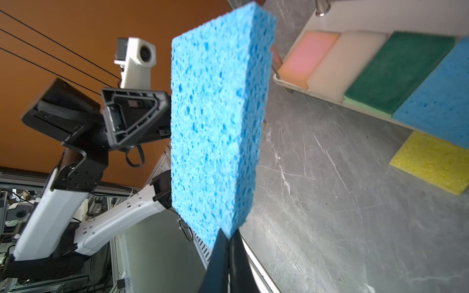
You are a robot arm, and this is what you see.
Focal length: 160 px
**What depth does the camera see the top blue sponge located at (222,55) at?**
7.3cm

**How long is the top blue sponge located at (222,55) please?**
11.1cm

